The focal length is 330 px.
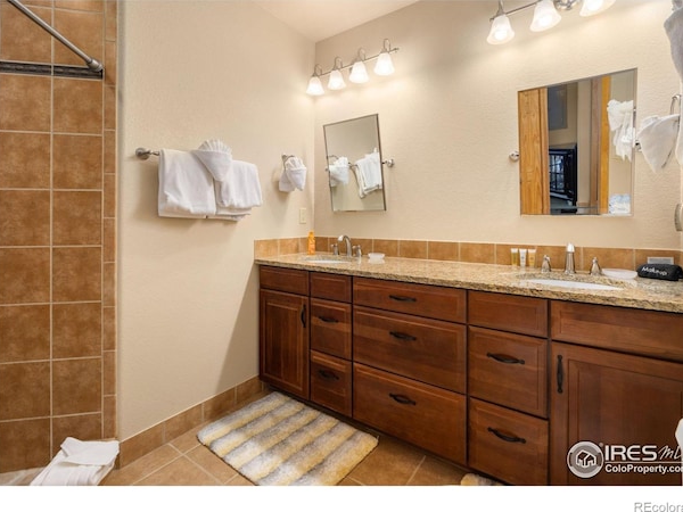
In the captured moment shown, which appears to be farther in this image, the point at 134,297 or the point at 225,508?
the point at 134,297

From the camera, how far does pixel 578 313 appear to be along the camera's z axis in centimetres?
112

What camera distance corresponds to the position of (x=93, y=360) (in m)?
1.53

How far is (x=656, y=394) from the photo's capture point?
1022mm

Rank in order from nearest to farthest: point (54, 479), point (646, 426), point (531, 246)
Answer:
point (646, 426)
point (54, 479)
point (531, 246)

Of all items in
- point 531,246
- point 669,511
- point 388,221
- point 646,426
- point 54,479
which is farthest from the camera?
point 388,221

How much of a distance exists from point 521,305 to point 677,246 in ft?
2.74

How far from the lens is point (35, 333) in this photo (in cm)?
145

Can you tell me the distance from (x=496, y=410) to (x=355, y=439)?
0.75 m

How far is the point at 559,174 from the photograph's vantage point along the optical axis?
165 cm

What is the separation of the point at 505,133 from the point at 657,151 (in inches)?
25.4

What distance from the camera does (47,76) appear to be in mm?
1425

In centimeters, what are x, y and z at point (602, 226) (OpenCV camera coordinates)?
(126, -14, 156)

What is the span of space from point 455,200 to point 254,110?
1385mm

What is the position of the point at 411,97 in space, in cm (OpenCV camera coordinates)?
(45, -102, 208)

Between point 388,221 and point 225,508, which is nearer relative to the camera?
point 225,508

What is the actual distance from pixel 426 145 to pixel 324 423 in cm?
176

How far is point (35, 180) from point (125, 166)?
0.35 meters

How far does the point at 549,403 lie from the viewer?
1189mm

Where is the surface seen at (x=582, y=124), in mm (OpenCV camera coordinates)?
(1185, -647, 1595)

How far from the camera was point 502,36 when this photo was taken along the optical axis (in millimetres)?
1647

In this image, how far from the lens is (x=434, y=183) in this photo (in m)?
2.02

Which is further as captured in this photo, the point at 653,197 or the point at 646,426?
the point at 653,197
